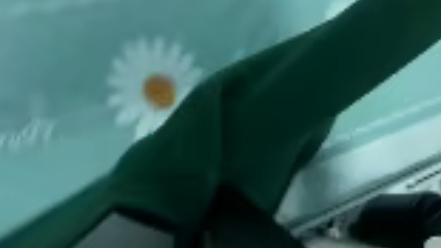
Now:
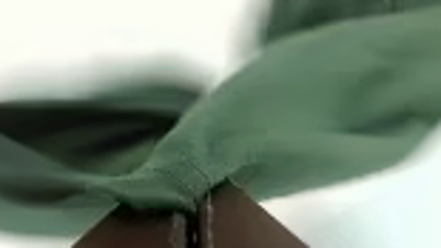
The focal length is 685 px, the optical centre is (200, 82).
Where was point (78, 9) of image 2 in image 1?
out of view
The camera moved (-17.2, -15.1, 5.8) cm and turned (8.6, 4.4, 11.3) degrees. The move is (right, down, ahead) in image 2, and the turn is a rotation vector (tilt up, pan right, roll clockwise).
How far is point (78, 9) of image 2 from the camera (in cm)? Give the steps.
In image 1: out of view, so can't triangulate
Depth by eye ~ 63.1 cm
